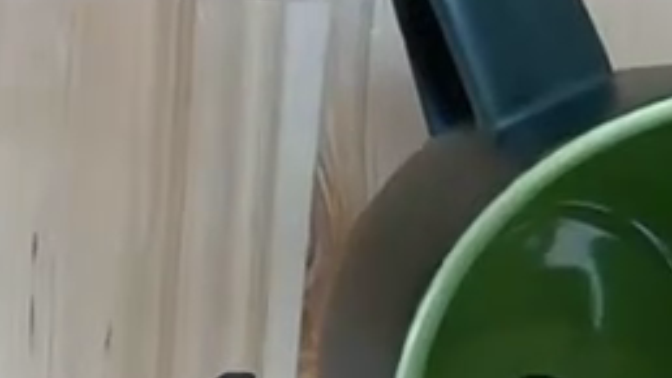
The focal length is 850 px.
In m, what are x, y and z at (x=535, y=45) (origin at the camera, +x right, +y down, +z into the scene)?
(0.025, -0.018, 0.110)

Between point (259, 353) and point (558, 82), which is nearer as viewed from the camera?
point (558, 82)

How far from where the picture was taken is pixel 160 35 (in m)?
0.203

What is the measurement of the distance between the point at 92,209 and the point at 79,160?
1.2 cm

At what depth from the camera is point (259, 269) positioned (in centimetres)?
20.1

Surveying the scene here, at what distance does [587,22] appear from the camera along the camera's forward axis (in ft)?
0.364

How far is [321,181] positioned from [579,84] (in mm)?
100

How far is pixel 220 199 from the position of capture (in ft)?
0.661

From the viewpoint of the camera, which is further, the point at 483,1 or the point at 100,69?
the point at 100,69

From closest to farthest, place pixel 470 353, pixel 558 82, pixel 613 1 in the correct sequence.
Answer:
1. pixel 558 82
2. pixel 470 353
3. pixel 613 1

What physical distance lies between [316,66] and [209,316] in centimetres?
6.5

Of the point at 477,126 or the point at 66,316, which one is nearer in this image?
the point at 477,126

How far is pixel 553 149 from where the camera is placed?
93mm

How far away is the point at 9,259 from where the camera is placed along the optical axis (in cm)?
20.0

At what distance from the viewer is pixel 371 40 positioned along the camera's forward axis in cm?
20.5

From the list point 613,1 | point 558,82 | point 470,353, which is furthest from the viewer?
point 613,1

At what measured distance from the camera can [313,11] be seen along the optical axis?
0.672ft

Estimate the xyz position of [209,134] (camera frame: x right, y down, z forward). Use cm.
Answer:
(-3.0, -1.3, 20.2)

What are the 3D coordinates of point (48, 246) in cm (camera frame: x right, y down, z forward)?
(-6.9, 1.4, 20.0)

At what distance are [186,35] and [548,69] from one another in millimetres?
115

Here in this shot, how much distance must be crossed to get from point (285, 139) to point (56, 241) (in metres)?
0.060

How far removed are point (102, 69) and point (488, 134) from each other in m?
0.121

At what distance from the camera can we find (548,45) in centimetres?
11.0
